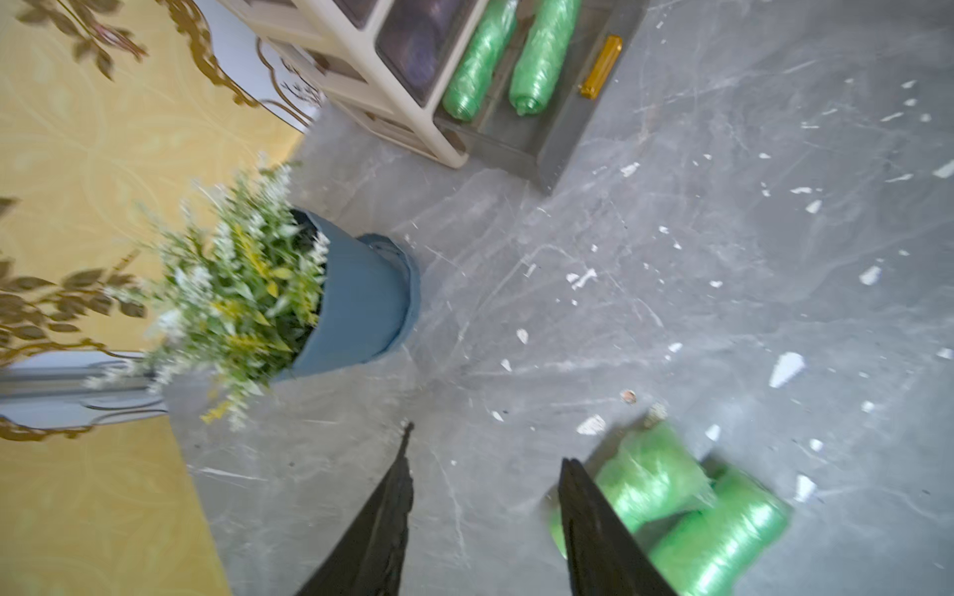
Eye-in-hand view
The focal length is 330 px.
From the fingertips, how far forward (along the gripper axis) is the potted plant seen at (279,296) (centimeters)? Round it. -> 12cm
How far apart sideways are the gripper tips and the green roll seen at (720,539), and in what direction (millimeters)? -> right 145mm
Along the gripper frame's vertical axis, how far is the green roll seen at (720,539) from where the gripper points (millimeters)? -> down 128mm
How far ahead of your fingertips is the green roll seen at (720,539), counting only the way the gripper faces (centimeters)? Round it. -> 5cm
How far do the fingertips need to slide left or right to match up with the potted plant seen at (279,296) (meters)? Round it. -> left 0.13m
